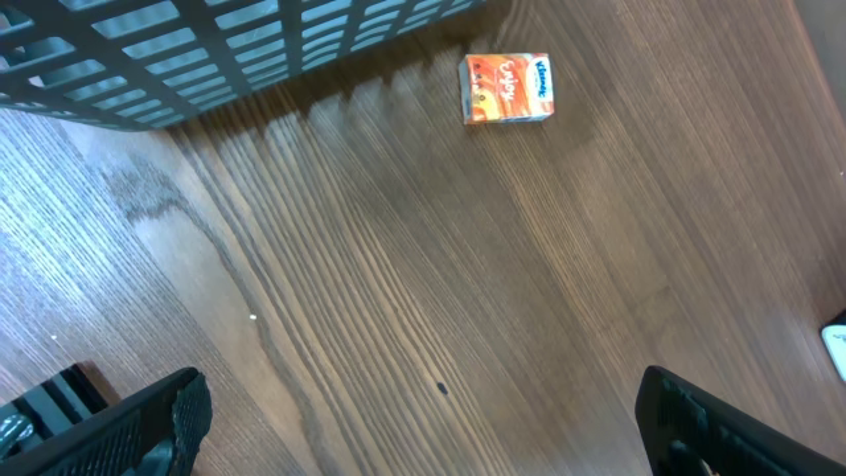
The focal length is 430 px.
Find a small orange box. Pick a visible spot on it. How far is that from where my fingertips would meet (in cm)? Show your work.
Where the fingertips would meet: pixel (419, 391), depth ≈ 9.5 cm
Small orange box: pixel (506, 79), depth ≈ 34.6 cm
Ahead = object depth - fingertip depth = 34.6 - 9.5 = 25.1 cm
Right of the fingertips ≈ 6.8 cm
Down from the fingertips ≈ -16.2 cm
Straight-line distance = √(ahead² + right² + down²) = √(25.1² + 6.8² + (-16.2)²) = 30.6 cm
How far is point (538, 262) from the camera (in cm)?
38.5
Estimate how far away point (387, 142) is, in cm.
35.3
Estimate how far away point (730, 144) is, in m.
0.43
